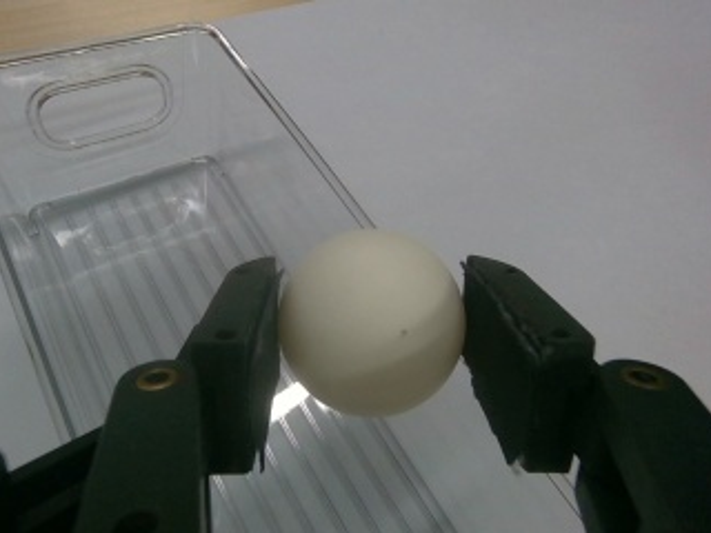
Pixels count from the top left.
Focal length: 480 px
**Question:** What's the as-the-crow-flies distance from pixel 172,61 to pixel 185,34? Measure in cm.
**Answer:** 1.3

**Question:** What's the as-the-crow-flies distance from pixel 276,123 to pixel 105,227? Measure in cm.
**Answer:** 9.8

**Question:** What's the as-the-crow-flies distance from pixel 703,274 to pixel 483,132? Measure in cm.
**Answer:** 14.6

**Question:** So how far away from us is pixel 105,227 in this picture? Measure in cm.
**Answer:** 21.1

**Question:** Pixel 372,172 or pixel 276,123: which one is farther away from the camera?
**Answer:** pixel 372,172

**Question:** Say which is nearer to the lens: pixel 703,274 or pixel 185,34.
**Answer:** pixel 185,34

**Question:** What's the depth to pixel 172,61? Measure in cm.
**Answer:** 19.3

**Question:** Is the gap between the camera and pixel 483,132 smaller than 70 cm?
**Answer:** Yes

